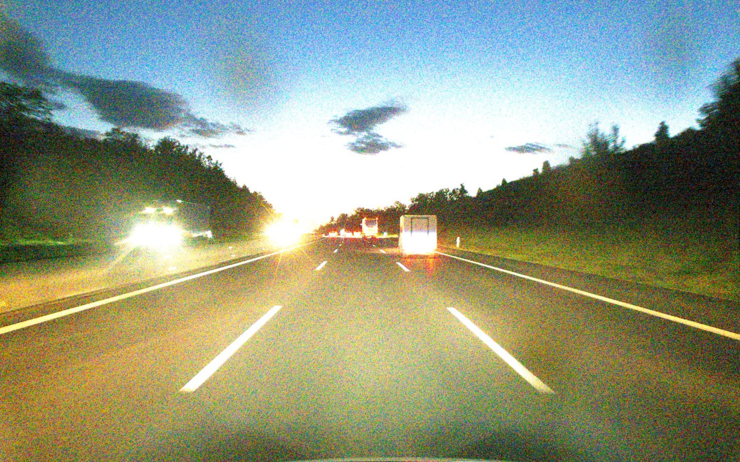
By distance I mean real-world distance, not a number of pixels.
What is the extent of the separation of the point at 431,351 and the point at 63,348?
4.76 m

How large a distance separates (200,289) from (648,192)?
28.5m

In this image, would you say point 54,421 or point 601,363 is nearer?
point 54,421

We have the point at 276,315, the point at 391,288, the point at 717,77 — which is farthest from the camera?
the point at 717,77

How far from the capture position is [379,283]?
1830 centimetres

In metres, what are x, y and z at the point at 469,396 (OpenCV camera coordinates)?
(0.87, 1.51, 5.83)

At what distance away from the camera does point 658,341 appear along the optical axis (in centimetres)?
871

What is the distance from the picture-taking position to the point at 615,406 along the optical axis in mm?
5541

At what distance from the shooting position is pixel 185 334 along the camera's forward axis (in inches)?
363

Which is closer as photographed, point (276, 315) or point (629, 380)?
point (629, 380)

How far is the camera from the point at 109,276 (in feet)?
53.1

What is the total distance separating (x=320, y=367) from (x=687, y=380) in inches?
154

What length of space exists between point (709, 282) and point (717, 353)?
10.8 metres

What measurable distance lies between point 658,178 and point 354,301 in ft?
89.1

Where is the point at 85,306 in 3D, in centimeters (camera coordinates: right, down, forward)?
(-563, 147, 1207)

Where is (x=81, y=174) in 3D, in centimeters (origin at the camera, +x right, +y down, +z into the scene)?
(-2994, -515, 6334)

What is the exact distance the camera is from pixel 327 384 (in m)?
6.16

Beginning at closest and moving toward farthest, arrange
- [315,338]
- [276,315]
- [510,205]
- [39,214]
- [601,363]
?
[601,363], [315,338], [276,315], [39,214], [510,205]

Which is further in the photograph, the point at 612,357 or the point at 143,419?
the point at 612,357

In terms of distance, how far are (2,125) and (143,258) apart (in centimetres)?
6267

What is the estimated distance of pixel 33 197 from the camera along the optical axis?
57084 mm

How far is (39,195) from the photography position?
192 feet

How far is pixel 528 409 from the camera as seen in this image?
5.45 metres
